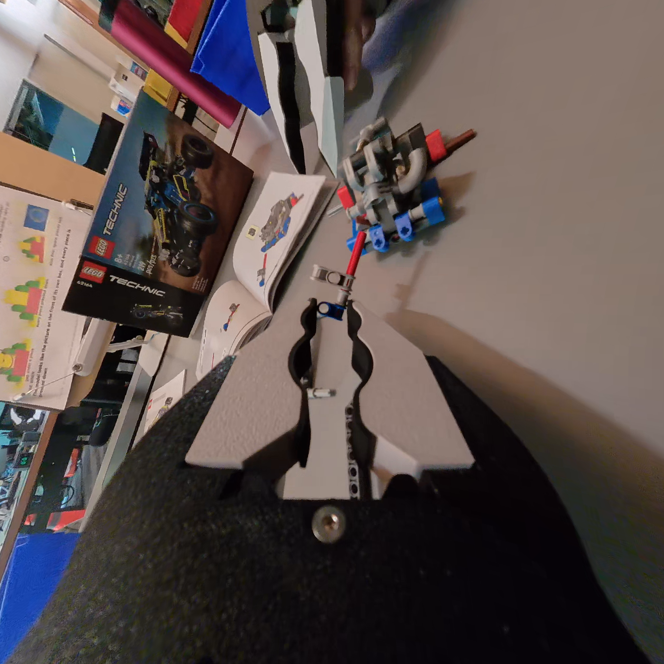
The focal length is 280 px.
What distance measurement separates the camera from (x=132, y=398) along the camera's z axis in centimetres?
55.6

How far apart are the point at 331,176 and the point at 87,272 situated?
29.3 cm

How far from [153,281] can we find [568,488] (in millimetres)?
422

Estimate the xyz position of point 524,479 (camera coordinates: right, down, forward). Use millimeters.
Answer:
(42, 32, 61)

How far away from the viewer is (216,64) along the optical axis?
0.367 metres

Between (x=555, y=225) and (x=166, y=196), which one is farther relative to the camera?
(x=166, y=196)

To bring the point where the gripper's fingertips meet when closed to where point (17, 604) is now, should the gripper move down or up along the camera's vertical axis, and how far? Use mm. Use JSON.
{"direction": "down", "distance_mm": 317}

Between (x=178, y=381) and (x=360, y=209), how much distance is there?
360 mm

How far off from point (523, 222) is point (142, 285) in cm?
39.6

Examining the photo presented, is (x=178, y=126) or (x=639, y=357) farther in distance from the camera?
(x=178, y=126)

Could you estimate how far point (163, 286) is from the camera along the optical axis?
1.199 feet

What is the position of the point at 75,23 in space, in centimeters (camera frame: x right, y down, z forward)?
(-415.0, -498.3, 450.2)

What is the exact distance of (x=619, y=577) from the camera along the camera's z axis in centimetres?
8.5

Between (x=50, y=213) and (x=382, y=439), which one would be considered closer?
(x=382, y=439)

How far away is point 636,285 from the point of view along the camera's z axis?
99 millimetres

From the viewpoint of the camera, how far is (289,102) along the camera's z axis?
240 mm

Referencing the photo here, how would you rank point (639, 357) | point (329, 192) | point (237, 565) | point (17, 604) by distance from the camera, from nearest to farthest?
point (237, 565)
point (639, 357)
point (329, 192)
point (17, 604)

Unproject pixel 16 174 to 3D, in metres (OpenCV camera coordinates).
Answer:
(-0.420, -0.210, 0.371)

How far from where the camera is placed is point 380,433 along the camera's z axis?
2.76 inches

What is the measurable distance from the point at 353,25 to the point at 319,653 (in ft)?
0.969

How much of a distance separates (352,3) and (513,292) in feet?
0.720

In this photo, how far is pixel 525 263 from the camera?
12.6 centimetres

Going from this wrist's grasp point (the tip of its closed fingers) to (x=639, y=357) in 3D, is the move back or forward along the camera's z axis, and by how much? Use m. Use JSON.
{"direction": "back", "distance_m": 0.059}

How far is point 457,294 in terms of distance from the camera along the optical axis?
0.473 ft

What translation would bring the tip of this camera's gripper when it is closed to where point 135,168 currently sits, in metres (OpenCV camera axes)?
(-0.222, -0.170, 0.162)

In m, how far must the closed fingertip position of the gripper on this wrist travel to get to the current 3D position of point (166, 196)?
0.312

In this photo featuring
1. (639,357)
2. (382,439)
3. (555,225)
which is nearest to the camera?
(382,439)
